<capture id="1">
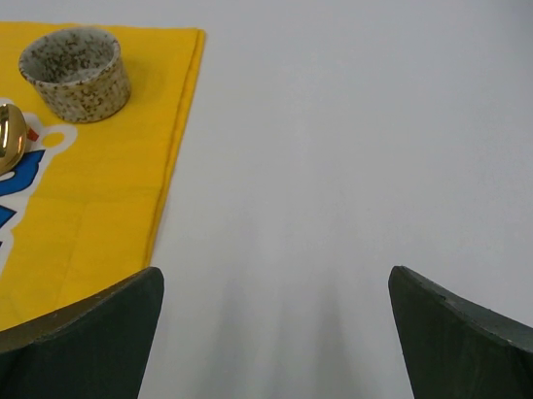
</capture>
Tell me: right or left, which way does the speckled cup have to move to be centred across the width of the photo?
right
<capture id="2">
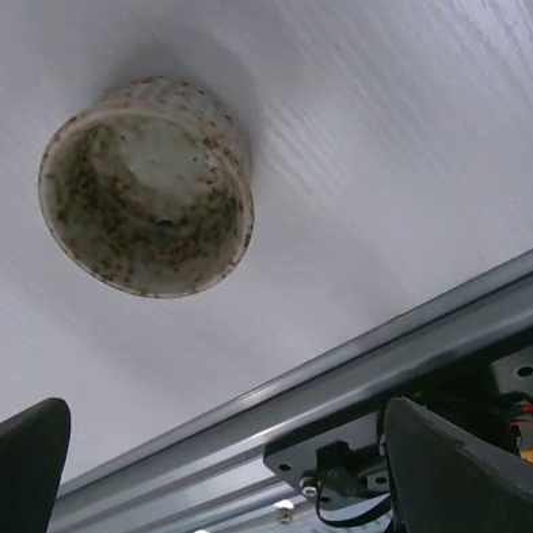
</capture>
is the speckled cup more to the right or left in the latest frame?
left
